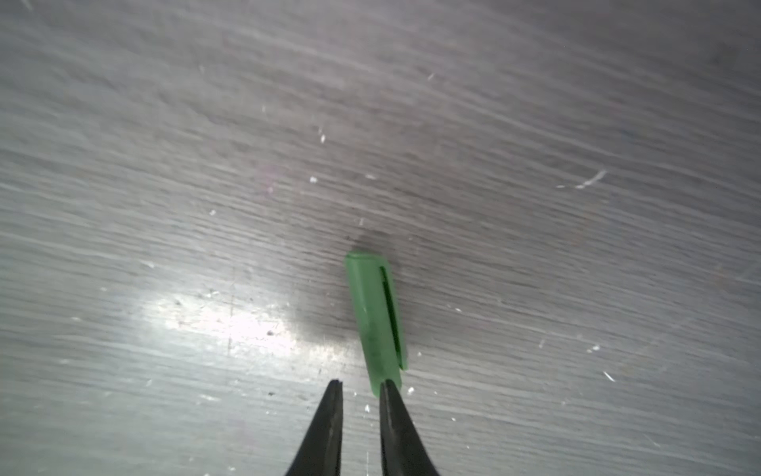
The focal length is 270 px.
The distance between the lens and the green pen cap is 10 centimetres.
